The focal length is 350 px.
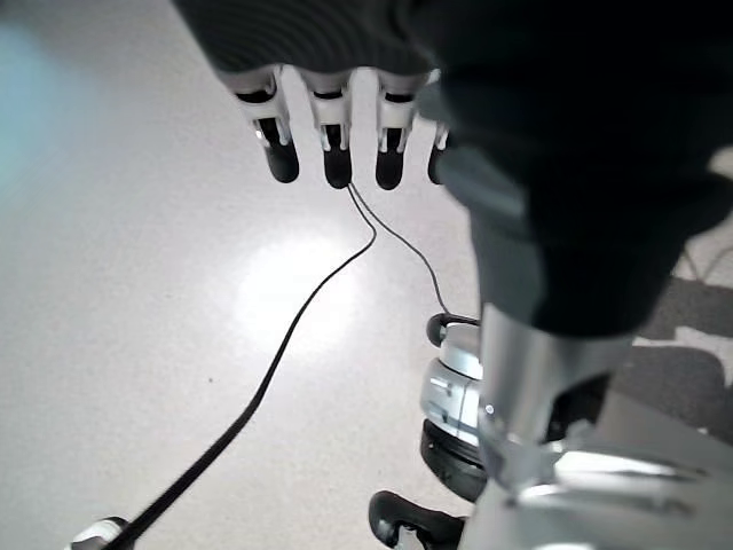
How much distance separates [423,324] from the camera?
56.2 cm

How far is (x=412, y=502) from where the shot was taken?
525 millimetres

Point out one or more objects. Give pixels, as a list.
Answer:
- pale floor (138, 298)

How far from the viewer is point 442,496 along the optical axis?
1.703 feet

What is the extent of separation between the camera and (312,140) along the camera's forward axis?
64.0 centimetres

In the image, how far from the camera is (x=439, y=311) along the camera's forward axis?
56.0cm

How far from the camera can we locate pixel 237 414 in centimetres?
60.3

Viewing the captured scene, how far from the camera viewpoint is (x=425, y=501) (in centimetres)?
52.3
